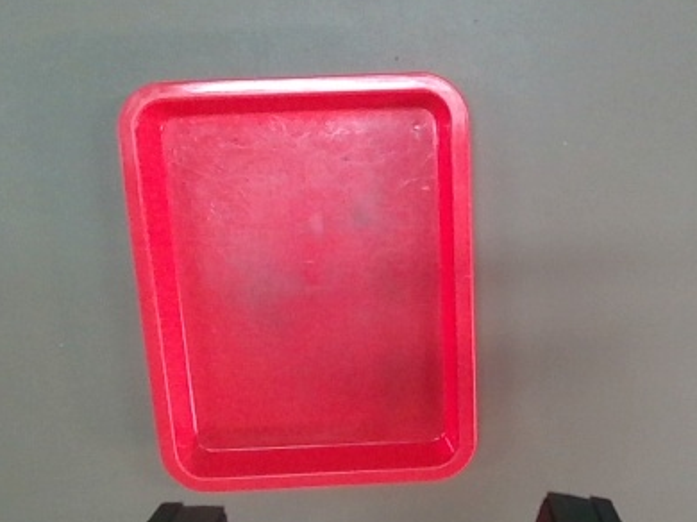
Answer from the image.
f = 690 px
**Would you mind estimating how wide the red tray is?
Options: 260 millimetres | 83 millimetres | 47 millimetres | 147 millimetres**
260 millimetres

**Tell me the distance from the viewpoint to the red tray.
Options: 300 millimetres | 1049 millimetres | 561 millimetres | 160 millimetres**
561 millimetres

